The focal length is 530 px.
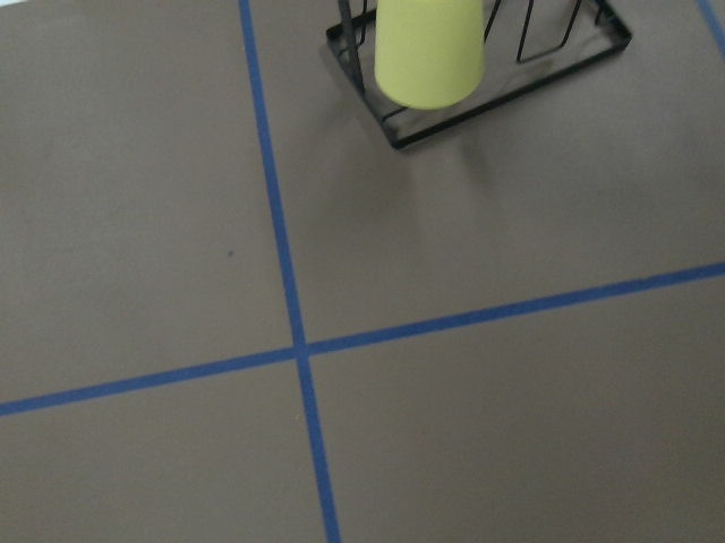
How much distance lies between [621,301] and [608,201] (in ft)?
0.24

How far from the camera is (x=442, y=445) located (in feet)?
1.23

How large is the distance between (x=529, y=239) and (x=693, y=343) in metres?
0.14

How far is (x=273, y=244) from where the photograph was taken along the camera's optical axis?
0.41m

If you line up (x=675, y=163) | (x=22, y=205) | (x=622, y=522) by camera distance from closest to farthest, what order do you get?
(x=622, y=522)
(x=675, y=163)
(x=22, y=205)

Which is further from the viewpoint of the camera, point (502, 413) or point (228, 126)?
point (228, 126)

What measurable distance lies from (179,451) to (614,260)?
35.0 cm

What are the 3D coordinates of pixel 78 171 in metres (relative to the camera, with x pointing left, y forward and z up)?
(0.234, 0.434, 0.085)

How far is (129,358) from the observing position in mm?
405

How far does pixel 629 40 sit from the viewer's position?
40.8 centimetres

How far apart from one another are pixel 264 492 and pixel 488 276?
22.8 centimetres

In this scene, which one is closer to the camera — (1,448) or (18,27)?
(1,448)

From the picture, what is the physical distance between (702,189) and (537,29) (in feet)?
0.58

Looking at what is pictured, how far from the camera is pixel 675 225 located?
384mm

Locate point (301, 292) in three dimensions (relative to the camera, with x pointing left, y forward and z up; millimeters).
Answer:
(46, 401, -14)

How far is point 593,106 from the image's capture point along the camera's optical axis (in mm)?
403

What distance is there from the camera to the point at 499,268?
1.281ft

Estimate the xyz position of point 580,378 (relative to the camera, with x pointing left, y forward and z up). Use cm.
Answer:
(-15.5, 37.4, -7.5)

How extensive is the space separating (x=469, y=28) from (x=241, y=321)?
0.26 metres

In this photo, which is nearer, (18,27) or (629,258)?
(629,258)

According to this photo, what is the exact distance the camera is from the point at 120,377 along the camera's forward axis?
40.4 centimetres

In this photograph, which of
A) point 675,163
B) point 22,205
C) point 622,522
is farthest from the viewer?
point 22,205

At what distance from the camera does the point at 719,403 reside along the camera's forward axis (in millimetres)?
363
